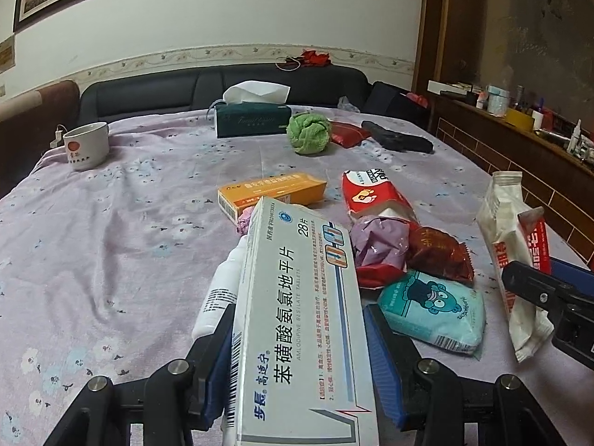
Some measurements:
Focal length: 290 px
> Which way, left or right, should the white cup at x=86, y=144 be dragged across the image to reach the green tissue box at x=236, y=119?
right
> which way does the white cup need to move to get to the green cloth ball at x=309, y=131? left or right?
right
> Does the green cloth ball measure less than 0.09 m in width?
yes
